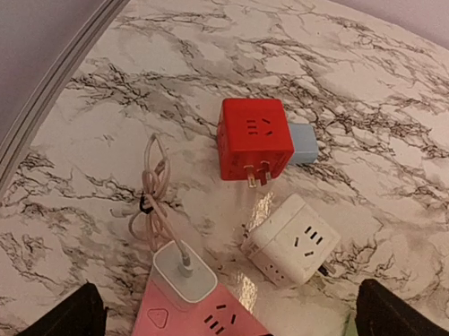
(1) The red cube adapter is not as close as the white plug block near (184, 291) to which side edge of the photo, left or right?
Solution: left
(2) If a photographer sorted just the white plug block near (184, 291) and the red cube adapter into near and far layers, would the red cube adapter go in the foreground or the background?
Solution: the background
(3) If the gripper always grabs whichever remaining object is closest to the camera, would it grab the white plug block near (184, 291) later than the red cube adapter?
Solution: no
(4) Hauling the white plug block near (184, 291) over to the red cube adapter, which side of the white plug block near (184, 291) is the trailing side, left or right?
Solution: left
